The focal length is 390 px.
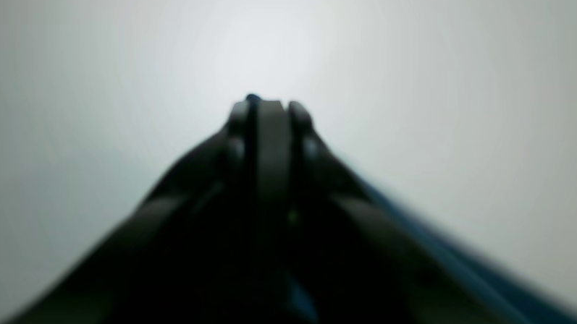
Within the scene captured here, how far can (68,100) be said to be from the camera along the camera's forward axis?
0.159 metres

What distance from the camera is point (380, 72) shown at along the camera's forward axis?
0.640ft

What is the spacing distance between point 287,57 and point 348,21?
1.49 inches

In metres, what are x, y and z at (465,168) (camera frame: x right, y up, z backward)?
(0.085, -0.003, -0.198)

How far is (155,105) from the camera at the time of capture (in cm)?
16.7

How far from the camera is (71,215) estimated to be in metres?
0.153

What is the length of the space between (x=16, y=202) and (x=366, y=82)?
162 mm

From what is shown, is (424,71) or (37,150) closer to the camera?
(37,150)

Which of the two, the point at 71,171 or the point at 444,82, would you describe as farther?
the point at 444,82

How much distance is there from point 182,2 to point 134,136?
0.066 meters

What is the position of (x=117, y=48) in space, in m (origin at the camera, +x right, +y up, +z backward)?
(-0.075, 0.050, -0.167)

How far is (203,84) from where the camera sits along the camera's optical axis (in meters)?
0.173

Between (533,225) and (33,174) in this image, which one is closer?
(33,174)

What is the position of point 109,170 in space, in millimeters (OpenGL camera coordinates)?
(-74, -3, -158)

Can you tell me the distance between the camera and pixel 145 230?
0.072 m

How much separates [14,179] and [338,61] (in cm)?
15.0

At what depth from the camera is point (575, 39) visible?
0.226 metres

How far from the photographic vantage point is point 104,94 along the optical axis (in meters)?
0.163

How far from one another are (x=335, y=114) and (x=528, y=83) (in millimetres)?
109

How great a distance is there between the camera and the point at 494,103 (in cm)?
20.7

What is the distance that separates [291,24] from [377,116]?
0.060 metres
